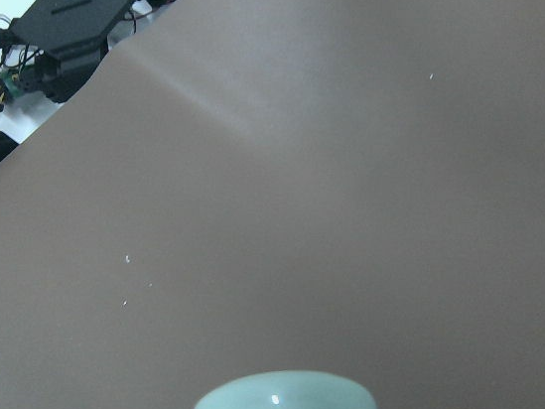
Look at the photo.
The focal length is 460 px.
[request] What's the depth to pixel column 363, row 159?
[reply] 44.1cm
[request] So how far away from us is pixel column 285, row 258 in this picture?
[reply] 41.7cm
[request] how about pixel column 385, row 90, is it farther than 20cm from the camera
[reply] yes
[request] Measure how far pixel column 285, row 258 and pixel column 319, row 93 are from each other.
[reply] 17.5cm
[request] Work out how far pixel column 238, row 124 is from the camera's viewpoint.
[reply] 47.6cm
